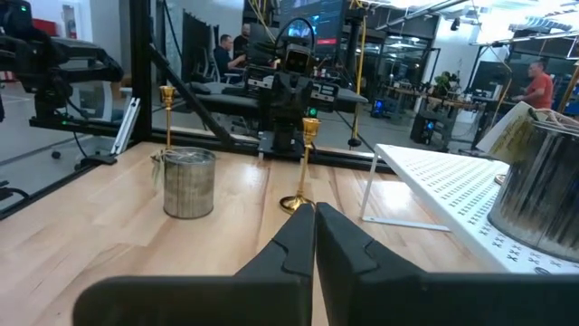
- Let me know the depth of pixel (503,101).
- 378.4 cm.
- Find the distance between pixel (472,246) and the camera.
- 23.0 cm.
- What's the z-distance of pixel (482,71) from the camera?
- 413.7 cm.
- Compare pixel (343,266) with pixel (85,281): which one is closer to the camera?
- Pixel (343,266).
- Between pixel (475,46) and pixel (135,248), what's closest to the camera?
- Pixel (135,248).
